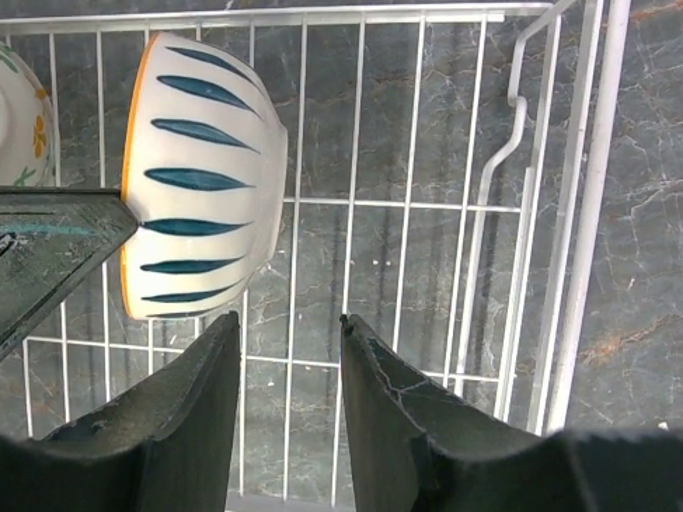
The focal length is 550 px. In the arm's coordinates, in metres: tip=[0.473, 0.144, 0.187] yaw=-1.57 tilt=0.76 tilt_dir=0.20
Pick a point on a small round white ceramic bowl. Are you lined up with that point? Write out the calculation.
Small round white ceramic bowl: pixel (204, 177)
Where the gripper would land if it went straight down: (346, 257)
Error right in the image ≈ -0.032 m
Error up in the image ≈ 0.043 m
Image right, in the arm's axes = (cos(yaw), sin(yaw)) = (cos(-1.57), sin(-1.57)) = (0.001, -1.000)
Image up, in the arm's axes = (-sin(yaw), cos(yaw)) = (1.000, 0.001)
Move = error right * image right + error up * image up = -0.032 * (0.001, -1.000) + 0.043 * (1.000, 0.001) = (0.043, 0.032) m
Goal = tip + move = (0.473, 0.144) + (0.043, 0.032) = (0.516, 0.176) m
Length of the move = sqrt(0.043^2 + 0.032^2) = 0.054 m
Lined up (within 0.02 m)? 0.054 >= 0.02, so no
